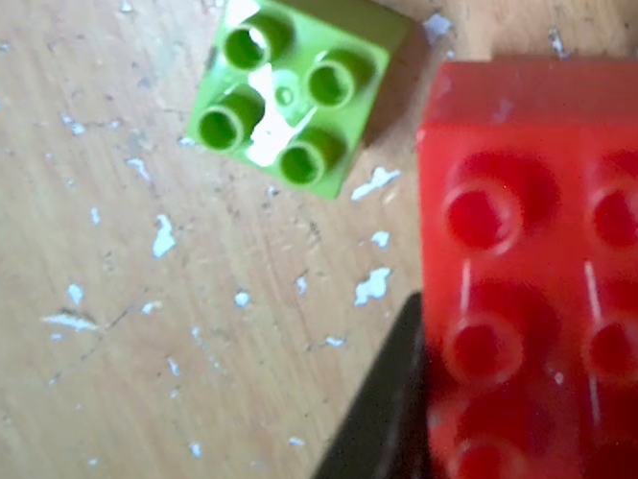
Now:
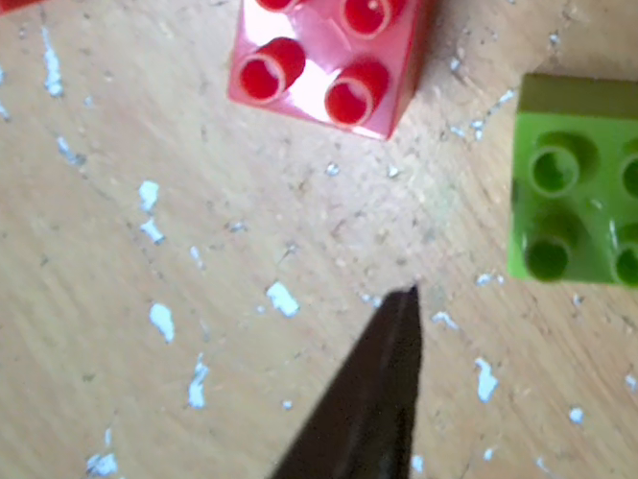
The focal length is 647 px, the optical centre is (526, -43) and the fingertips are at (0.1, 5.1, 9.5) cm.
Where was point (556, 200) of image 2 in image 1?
[245, 78]
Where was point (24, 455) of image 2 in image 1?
out of view
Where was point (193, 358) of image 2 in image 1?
out of view
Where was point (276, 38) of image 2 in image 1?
out of view
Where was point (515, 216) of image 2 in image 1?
[206, 81]
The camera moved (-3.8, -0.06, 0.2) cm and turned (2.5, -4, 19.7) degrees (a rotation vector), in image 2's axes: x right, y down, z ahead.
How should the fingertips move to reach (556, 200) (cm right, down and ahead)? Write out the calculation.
In image 1: (245, 78)
Lens distortion: small
Corrected for the turn = (245, 78) rotated by (-2.5, 4, -19.7) degrees = (354, 183)
Shift in x = 354 - 556 = -202 px
Pixels from centre = 354 - 526 = -172 px
Depth = (focal length * move right - pixels from centre * move ahead) / shift = (647 * (-3.8) - (-172) * 0.2) / (-202) = (-2458.6 - (-34.4)) / (-202) = -2424.2 / (-202) = 12.0 cm
Right of the camera ~ 0.5 cm
Down from the camera ~ 4.2 cm
From the fingertips = (right, down, depth) - fingertips = (0.5, 4.2, 12.0) - (0.1, 5.1, 9.5) = (0.4, -0.9, 2.5) cm
Would closing now pinch that exact spot? no
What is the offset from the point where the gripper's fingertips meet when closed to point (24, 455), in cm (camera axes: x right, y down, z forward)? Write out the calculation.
In image 1: out of view, so can't triangulate
Depth by eye ~ 15.8 cm
Right of the camera ~ -12.4 cm
Down from the camera ~ 11.4 cm
From the fingertips = (right, down, depth) - fingertips = (-12.4, 11.4, 15.8) - (0.1, 5.1, 9.5) = (-12.5, 6.3, 6.3) cm
Would closing now pinch that exact spot? no
